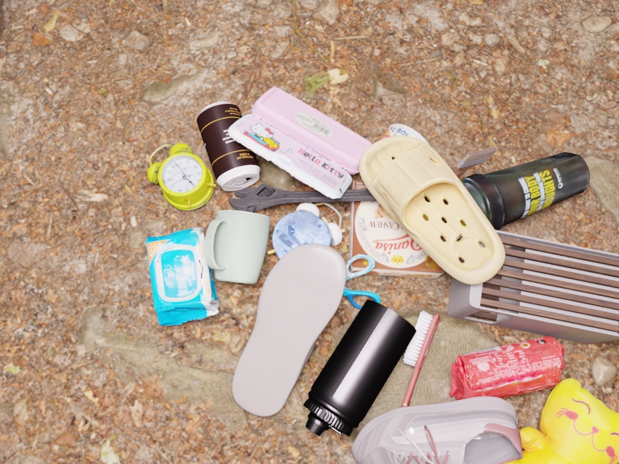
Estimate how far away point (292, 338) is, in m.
0.83
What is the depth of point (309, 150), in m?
0.90
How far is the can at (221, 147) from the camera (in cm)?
93.5
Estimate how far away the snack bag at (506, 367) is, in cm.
85.6
